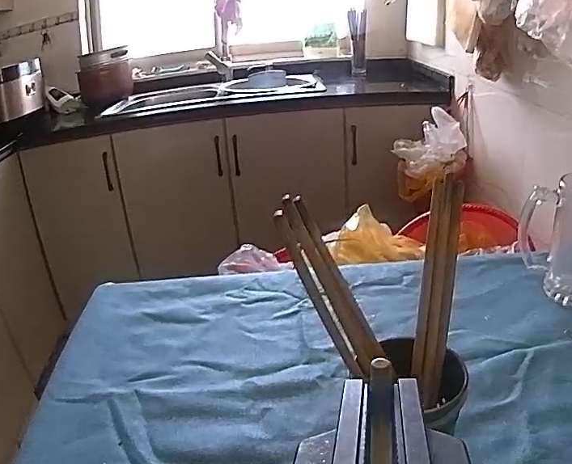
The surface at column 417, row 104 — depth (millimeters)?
1477
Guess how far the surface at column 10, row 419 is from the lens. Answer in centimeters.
126.0
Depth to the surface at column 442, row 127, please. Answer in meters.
1.270
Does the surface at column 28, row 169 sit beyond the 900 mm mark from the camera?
yes
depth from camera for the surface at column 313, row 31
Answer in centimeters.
193.8
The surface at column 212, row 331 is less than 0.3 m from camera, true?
no
